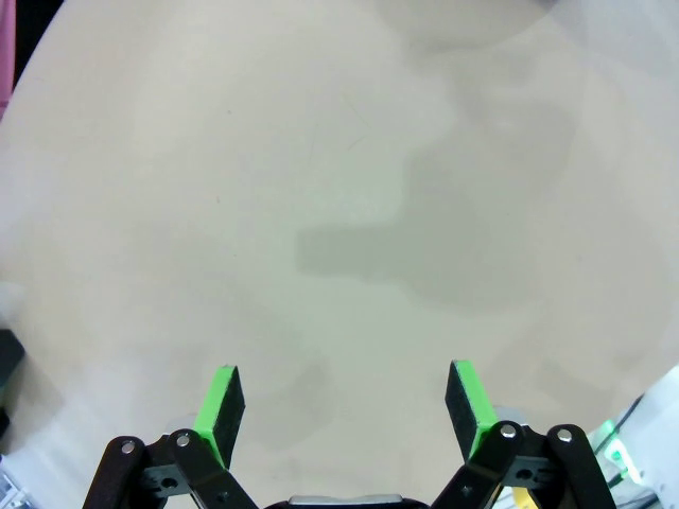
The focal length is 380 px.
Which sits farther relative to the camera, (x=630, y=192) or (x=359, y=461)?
(x=359, y=461)

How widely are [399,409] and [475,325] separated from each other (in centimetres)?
8.9

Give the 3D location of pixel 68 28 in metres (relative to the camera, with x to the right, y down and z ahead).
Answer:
(-0.237, -0.205, 0.231)

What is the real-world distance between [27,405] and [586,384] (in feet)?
2.17

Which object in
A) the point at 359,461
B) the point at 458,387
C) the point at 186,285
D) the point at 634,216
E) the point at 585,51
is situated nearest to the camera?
the point at 458,387

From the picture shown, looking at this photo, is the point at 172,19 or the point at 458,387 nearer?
the point at 458,387

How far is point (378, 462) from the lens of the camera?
29.7cm

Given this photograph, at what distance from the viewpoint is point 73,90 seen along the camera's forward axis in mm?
247

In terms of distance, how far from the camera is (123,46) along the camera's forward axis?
9.08 inches

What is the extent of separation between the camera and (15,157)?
10.87 inches

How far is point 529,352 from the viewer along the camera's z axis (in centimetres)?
24.6

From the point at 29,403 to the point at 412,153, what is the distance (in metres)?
0.57

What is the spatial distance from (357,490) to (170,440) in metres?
0.28

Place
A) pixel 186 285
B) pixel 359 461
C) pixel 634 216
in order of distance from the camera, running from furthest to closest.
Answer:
1. pixel 359 461
2. pixel 186 285
3. pixel 634 216

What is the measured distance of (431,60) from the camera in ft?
0.67

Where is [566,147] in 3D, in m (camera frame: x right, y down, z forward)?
(0.141, -0.071, 0.204)

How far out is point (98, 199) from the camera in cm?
27.0

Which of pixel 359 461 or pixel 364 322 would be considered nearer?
pixel 364 322

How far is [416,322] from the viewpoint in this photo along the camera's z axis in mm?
254

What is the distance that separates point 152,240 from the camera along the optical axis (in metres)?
0.27

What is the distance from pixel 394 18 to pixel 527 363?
0.813 feet

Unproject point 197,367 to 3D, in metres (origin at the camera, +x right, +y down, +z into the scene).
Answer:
(-0.118, 0.088, 0.298)

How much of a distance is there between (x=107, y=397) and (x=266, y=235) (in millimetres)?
264
